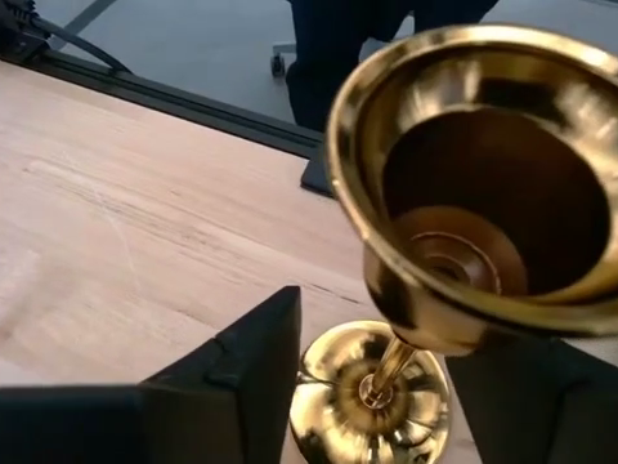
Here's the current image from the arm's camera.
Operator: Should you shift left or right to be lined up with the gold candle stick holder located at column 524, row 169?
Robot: right
